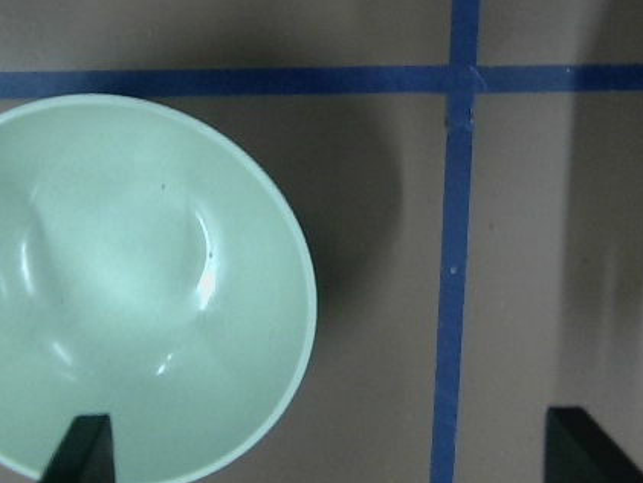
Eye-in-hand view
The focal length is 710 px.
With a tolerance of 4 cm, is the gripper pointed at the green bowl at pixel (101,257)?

no

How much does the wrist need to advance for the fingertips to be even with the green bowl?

11.9 cm

